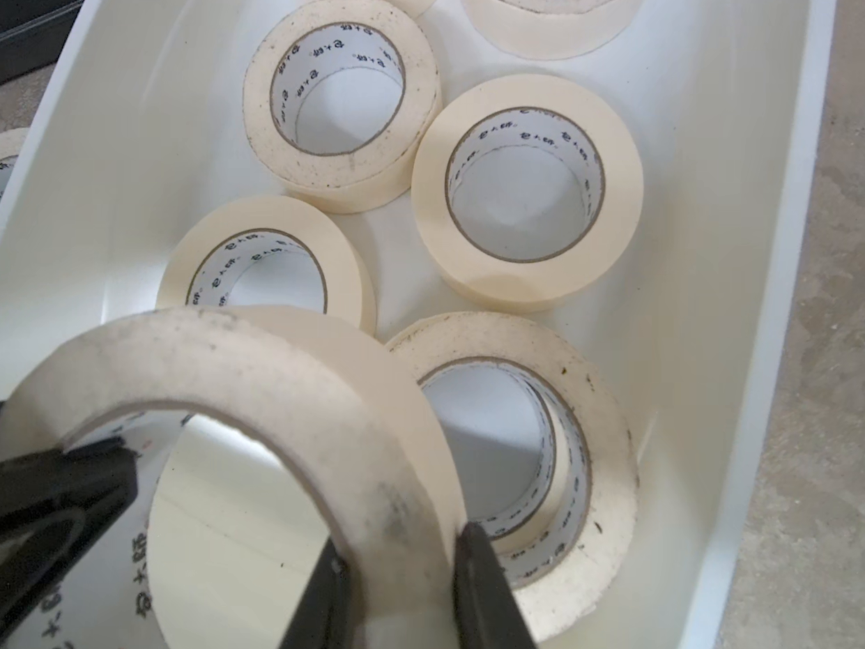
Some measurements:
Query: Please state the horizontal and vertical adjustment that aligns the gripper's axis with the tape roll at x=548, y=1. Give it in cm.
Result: 7.8 centimeters to the right / 10.4 centimeters up.
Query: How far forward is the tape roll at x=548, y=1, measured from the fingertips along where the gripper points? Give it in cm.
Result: 23.6 centimeters.
